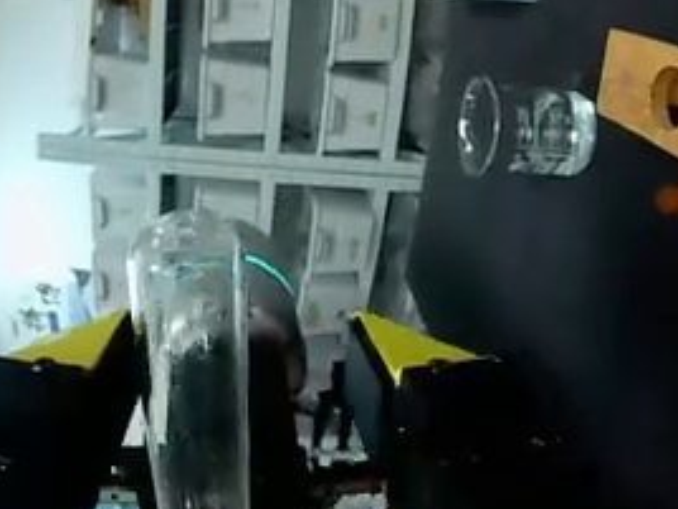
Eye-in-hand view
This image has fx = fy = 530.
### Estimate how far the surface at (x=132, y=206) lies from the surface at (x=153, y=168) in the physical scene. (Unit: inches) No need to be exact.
8 in

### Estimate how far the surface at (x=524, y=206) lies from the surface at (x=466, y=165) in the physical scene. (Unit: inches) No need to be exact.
4 in

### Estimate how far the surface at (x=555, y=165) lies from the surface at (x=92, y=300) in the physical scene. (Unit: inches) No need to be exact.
83 in

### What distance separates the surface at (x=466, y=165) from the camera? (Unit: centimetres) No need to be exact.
36 cm

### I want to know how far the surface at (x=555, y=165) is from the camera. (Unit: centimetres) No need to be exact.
34 cm

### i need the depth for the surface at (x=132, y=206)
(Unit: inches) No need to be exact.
76 in

